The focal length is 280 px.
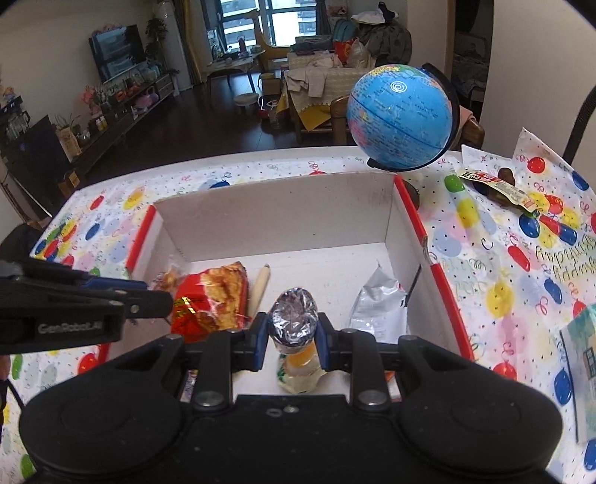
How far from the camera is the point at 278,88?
258.2 centimetres

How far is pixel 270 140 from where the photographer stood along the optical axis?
2.142 metres

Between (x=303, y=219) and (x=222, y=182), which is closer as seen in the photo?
(x=303, y=219)

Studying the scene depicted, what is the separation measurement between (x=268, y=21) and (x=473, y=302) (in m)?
5.020

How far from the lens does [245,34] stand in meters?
3.543

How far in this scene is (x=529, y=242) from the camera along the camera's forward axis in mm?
318

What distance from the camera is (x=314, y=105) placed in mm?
1758

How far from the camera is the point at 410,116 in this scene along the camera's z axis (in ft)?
0.837

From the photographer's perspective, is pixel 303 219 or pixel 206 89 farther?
pixel 206 89

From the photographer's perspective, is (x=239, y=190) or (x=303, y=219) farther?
(x=303, y=219)

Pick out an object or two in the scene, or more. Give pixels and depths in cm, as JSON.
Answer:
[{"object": "foil-wrapped sweet", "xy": [294, 322], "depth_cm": 13.3}]

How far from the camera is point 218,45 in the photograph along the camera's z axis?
12.068 ft

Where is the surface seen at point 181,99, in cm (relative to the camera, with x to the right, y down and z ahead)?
(-168.2, -235.0, 350.6)

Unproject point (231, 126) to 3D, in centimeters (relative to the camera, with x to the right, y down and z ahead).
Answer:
(-58.9, -124.1, 246.1)

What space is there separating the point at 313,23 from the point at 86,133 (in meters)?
3.755

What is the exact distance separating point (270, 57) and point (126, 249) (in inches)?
175.27

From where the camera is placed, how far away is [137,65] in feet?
9.568

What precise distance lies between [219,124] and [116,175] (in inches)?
45.33
